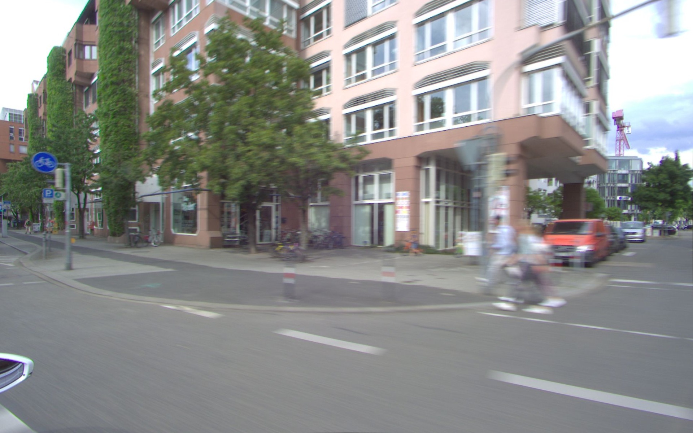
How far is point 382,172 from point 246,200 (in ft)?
26.4

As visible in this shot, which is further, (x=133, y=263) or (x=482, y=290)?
(x=133, y=263)

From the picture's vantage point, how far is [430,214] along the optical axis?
744 inches

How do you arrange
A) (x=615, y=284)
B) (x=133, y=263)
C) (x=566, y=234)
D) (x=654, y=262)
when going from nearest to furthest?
(x=615, y=284), (x=133, y=263), (x=566, y=234), (x=654, y=262)

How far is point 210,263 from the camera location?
13763mm

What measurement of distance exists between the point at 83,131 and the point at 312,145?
80.5 feet

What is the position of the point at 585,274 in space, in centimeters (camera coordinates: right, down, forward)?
(746, 153, 1109)

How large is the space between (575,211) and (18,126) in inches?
4130

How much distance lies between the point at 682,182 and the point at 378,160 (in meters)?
44.9

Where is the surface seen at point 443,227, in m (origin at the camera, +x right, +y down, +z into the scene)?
(5.28, 0.23, 19.29)

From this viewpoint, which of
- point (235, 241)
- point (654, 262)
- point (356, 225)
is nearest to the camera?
point (654, 262)

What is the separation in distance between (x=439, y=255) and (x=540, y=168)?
954cm

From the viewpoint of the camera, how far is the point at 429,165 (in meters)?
19.0

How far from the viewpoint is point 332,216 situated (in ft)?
73.4

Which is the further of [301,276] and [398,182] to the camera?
[398,182]

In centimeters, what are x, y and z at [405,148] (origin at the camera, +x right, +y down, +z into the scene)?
(307, -377, 1872)

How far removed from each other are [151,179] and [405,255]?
17823 millimetres

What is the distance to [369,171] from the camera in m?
22.2

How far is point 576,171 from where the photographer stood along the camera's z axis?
2337cm

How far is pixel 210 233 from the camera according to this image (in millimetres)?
19597

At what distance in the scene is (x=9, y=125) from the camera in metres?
76.9

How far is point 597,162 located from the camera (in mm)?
21350

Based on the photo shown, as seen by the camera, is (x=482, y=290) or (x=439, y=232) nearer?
(x=482, y=290)
